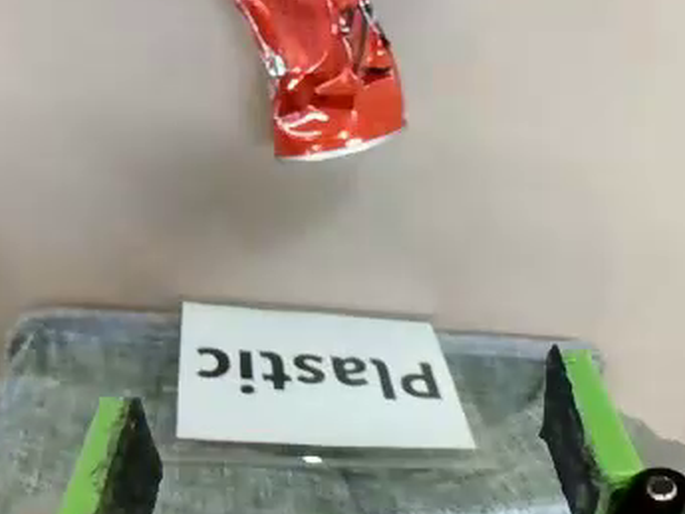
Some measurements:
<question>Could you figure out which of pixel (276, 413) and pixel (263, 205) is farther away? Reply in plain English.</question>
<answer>Looks like pixel (263, 205).</answer>
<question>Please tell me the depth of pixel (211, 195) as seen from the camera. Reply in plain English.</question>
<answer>About 28.5 cm.</answer>
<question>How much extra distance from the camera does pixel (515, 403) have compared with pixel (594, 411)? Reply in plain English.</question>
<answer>Close to 18.0 cm.</answer>
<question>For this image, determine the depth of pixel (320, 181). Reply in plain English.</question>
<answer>29.3 cm, roughly.</answer>
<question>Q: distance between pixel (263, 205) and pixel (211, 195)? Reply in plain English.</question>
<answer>approx 2.1 cm</answer>
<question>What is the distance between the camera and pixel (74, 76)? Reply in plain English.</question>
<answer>It's about 25.9 cm away.</answer>
